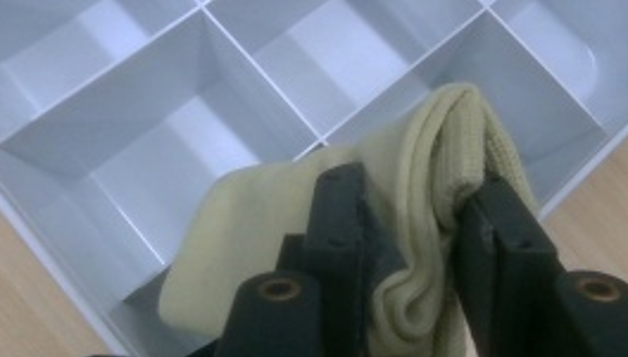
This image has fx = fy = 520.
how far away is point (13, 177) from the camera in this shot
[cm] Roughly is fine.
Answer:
About 16 centimeters
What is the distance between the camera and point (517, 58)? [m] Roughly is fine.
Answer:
About 0.19 meters
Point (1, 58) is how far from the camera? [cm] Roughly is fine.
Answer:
About 22 centimeters
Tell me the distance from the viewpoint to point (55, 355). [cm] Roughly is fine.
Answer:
About 21 centimeters
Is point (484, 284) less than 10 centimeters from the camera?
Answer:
Yes
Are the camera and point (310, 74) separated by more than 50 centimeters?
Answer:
No
